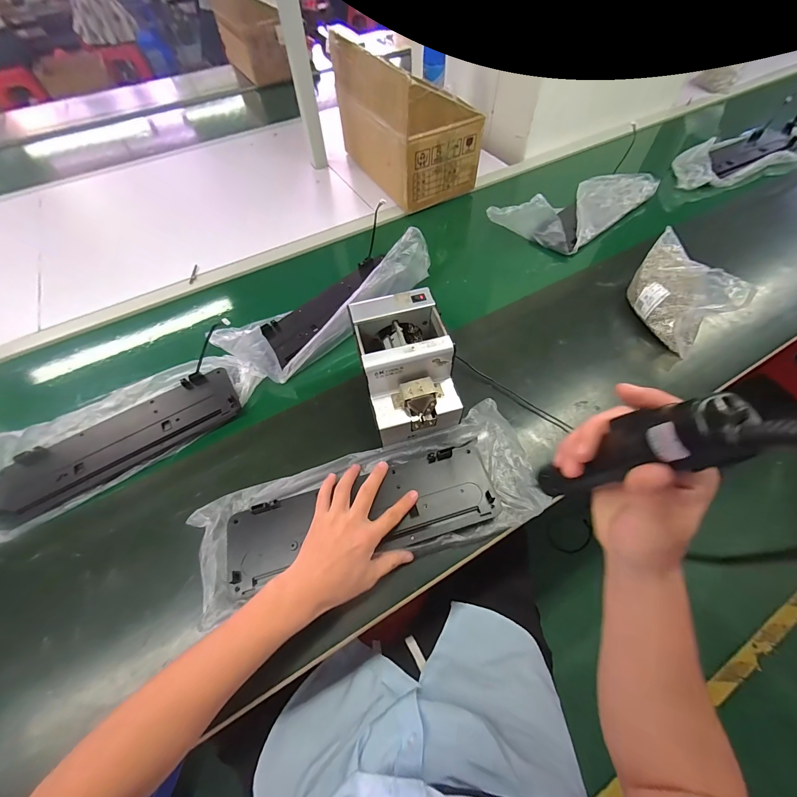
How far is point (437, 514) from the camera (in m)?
0.450
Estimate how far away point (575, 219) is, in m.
0.751
